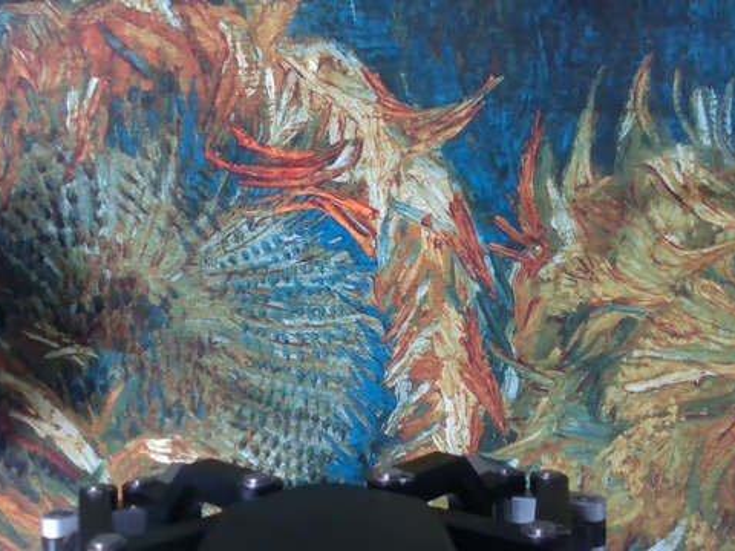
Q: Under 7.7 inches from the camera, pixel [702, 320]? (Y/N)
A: N
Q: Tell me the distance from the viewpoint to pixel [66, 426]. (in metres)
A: About 0.419 metres from the camera.
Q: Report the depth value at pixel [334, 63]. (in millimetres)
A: It's 427 millimetres away.
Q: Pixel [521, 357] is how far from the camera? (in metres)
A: Estimated at 0.435 metres.
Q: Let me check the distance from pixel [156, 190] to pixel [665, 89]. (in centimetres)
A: Roughly 32.1 centimetres.
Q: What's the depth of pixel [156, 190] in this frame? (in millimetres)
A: It's roughly 422 millimetres from the lens.
